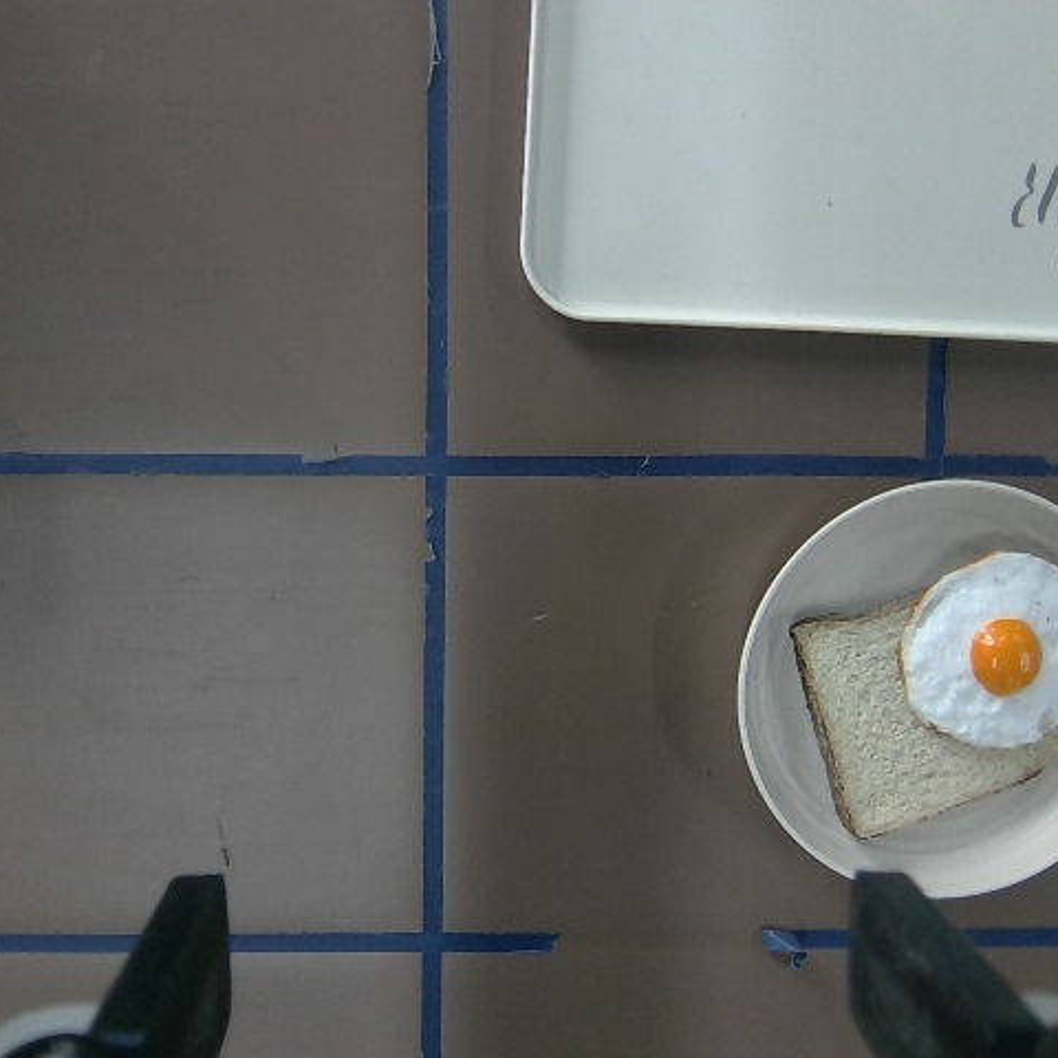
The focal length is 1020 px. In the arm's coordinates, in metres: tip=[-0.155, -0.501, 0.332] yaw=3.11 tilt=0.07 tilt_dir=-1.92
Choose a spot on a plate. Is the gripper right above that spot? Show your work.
Plate: pixel (878, 552)
Spot straight below the gripper: (467, 621)
Error right in the image ≈ 0.196 m
Error up in the image ≈ 0.029 m
Image right, in the arm's axes = (cos(yaw), sin(yaw)) = (cos(3.11), sin(3.11)) = (-1.000, 0.032)
Image up, in the arm's axes = (-sin(yaw), cos(yaw)) = (-0.032, -1.000)
Move = error right * image right + error up * image up = 0.196 * (-1.000, 0.032) + 0.029 * (-0.032, -1.000) = (-0.197, -0.023) m
Target = tip + move = (-0.155, -0.501) + (-0.197, -0.023) = (-0.352, -0.524) m
Distance to move = sqrt((-0.197)^2 + (-0.023)^2) = 0.198 m
Lined up (within 0.02 m)? 0.198 >= 0.02, so no
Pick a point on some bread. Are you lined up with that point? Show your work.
Bread: pixel (898, 772)
Spot straight below the gripper: (467, 621)
Error right in the image ≈ 0.202 m
Error up in the image ≈ -0.076 m
Image right, in the arm's axes = (cos(yaw), sin(yaw)) = (cos(3.11), sin(3.11)) = (-1.000, 0.032)
Image up, in the arm's axes = (-sin(yaw), cos(yaw)) = (-0.032, -1.000)
Move = error right * image right + error up * image up = 0.202 * (-1.000, 0.032) + (-0.076) * (-0.032, -1.000) = (-0.200, 0.082) m
Target = tip + move = (-0.155, -0.501) + (-0.200, 0.082) = (-0.355, -0.419) m
Distance to move = sqrt((-0.200)^2 + 0.082^2) = 0.216 m
Lined up (within 0.02 m)? 0.216 >= 0.02, so no
